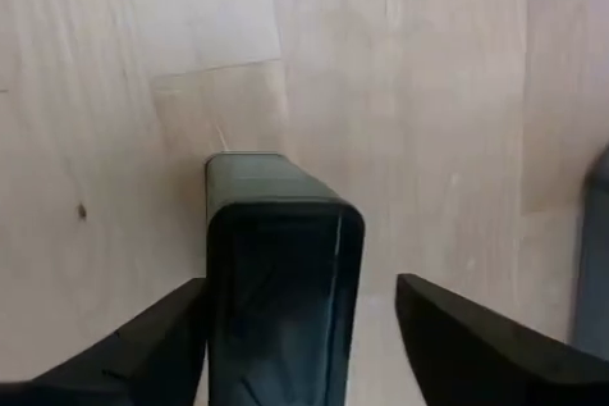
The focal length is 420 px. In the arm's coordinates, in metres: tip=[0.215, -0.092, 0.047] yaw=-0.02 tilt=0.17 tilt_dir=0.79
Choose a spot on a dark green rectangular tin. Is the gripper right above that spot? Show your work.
Dark green rectangular tin: at (283, 316)
Going straight down, the gripper lands at: (298, 295)
Offset right in the image ≈ -0.008 m
Offset up in the image ≈ 0.006 m (measured parallel to the ground, though from here the point appears below the landing spot)
Image right, in the arm's axes = (cos(yaw), sin(yaw)) = (cos(-0.02), sin(-0.02)) = (1.000, -0.020)
Image up, in the arm's axes = (-sin(yaw), cos(yaw)) = (0.020, 1.000)
Move = offset right × image right + offset up × image up = -0.008 × (1.000, -0.020) + 0.006 × (0.020, 1.000) = (-0.008, 0.006) m
Target = tip + move = (0.215, -0.092) + (-0.008, 0.006) = (0.207, -0.086) m
Length of the move = √((-0.008)² + 0.006²) = 0.010 m
Lined up (within 0.02 m)? 0.010 < 0.02, so yes
